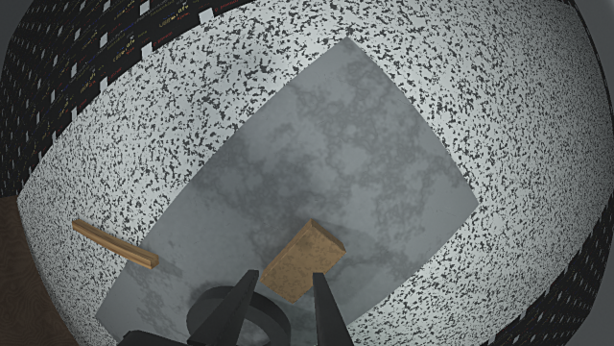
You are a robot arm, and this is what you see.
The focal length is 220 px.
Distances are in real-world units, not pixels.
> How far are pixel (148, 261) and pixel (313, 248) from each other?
177mm
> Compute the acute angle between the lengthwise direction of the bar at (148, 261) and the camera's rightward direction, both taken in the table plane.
9°
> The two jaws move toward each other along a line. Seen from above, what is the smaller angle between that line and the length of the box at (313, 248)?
51°
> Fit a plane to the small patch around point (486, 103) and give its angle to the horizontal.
0°
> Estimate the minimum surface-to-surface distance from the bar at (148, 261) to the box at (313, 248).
123mm
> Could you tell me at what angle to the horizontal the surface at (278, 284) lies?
0°
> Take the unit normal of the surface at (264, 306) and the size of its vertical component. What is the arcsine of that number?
1°
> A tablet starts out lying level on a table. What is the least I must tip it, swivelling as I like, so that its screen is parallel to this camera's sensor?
4°
